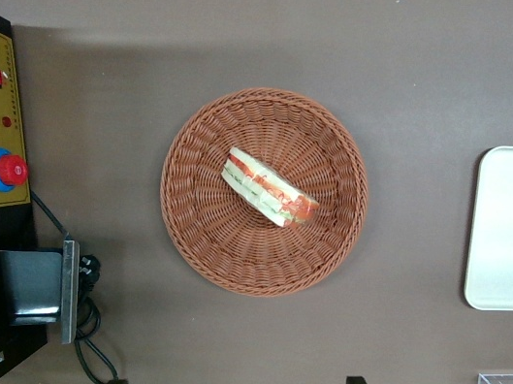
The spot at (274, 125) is 1.8 centimeters above the tabletop.
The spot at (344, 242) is 4.8 centimeters above the tabletop.
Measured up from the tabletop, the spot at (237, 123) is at 2.3 centimeters.
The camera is 58.7 centimeters above the tabletop.
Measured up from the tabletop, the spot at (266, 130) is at 1.7 centimeters.
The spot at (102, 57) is 0.0 centimeters above the tabletop.
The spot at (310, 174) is 1.5 centimeters above the tabletop.
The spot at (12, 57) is 2.2 centimeters above the tabletop.
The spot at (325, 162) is 1.6 centimeters above the tabletop.
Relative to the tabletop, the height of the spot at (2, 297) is 9.7 centimeters.
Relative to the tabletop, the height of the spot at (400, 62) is 0.0 centimeters.
